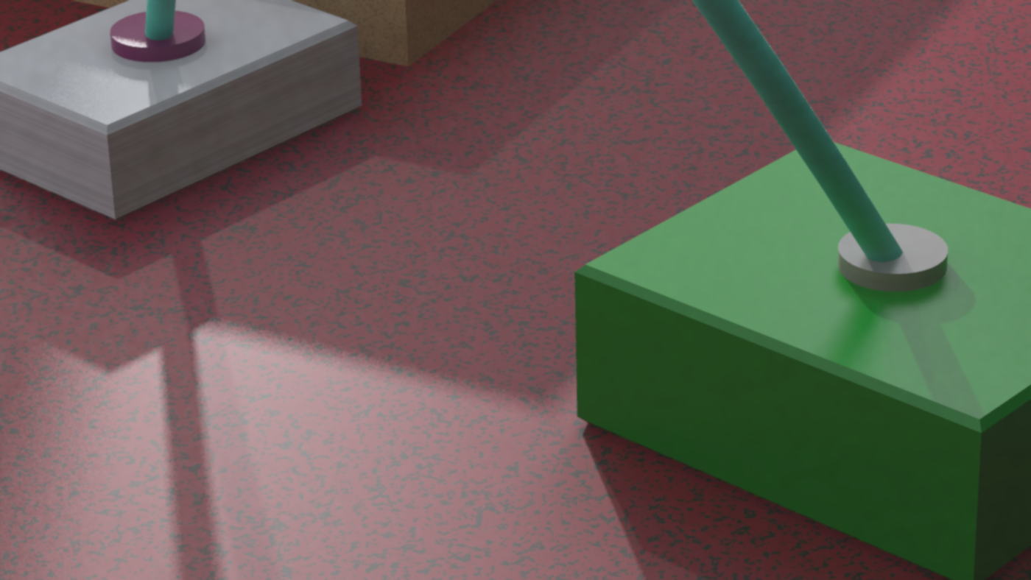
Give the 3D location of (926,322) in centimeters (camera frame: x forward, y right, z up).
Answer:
(74.8, 10.1, -0.8)

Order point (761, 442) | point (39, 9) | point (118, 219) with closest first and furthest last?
point (761, 442) → point (118, 219) → point (39, 9)

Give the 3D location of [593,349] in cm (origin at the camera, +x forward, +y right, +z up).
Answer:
(78.7, 2.0, -1.5)

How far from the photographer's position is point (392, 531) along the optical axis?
29.84 inches

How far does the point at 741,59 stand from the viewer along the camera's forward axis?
0.70 metres

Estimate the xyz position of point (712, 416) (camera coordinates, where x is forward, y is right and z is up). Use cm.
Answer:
(76.5, 4.9, -3.2)

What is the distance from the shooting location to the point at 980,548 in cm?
72.2

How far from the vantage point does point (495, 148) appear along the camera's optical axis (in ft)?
3.12

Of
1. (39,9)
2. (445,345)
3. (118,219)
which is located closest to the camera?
(445,345)

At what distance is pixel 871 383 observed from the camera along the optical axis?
0.72 m

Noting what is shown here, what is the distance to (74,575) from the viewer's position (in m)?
0.74

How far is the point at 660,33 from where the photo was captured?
102.6 cm

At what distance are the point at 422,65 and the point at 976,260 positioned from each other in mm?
283

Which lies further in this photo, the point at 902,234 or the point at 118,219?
the point at 118,219

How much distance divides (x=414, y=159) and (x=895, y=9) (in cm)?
19.4

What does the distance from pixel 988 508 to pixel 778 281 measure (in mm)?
86

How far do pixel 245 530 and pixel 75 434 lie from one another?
0.07 metres

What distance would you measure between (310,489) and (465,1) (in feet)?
0.98

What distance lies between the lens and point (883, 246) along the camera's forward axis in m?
0.76

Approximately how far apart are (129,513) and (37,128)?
0.19 meters

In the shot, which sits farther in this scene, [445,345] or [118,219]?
[118,219]

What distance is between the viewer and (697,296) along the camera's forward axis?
30.03 inches
